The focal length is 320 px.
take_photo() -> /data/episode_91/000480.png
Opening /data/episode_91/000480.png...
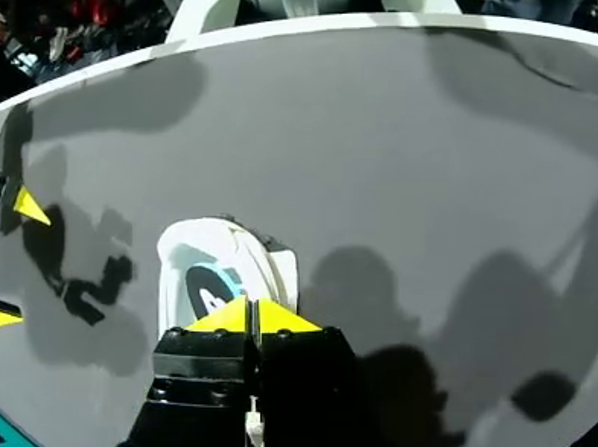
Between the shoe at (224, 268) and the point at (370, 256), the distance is 0.134 metres.
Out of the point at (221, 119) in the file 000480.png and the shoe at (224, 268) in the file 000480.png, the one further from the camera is the point at (221, 119) in the file 000480.png.
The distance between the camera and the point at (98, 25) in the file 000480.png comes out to 1.672 metres.
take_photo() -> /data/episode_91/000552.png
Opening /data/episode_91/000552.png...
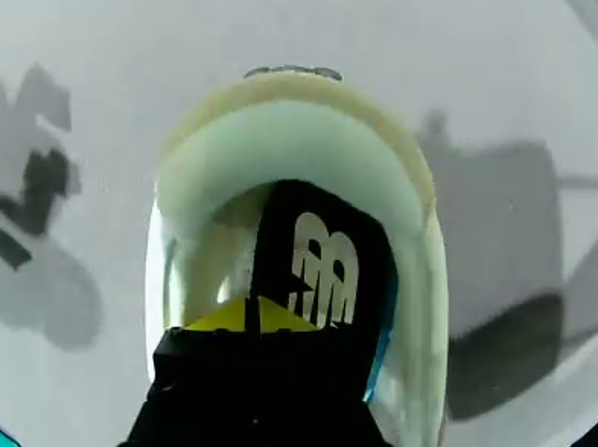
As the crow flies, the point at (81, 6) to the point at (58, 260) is 0.169 metres.
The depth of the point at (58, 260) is 0.157 metres.
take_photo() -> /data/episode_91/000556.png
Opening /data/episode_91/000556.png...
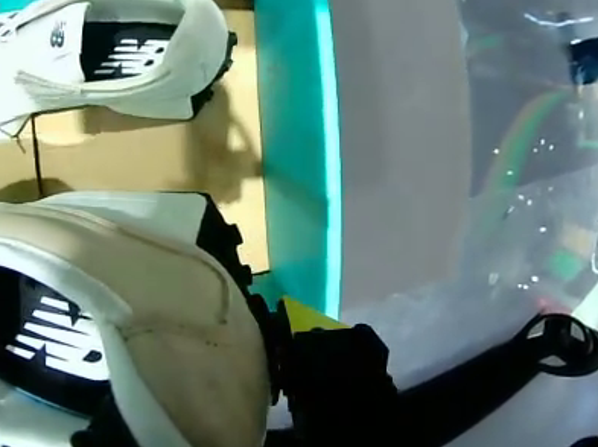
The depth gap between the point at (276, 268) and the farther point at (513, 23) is 1.098 metres.
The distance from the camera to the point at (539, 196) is 1.825 metres.
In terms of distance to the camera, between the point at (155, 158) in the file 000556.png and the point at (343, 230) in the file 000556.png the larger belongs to the point at (343, 230) in the file 000556.png.
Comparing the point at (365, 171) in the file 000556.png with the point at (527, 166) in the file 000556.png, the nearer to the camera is the point at (365, 171) in the file 000556.png.
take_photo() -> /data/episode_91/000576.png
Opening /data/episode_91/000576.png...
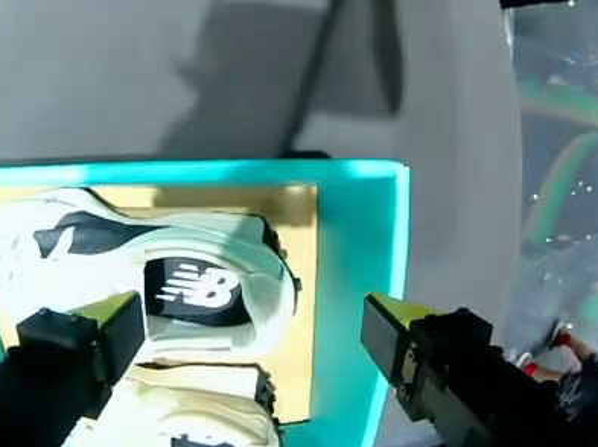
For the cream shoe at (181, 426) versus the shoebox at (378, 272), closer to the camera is the shoebox.
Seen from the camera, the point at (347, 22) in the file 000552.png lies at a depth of 0.149 metres.
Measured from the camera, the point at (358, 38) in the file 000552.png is 0.150 metres away.
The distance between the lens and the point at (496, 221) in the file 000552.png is 0.162 metres.
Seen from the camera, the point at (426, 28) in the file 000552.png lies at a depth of 0.150 metres.
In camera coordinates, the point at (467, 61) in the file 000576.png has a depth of 0.300 metres.
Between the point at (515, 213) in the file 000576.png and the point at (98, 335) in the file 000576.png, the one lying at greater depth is the point at (515, 213) in the file 000576.png.
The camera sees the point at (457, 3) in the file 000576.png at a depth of 0.287 metres.
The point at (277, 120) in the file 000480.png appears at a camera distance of 0.334 metres.
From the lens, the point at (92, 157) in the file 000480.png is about 0.372 metres away.
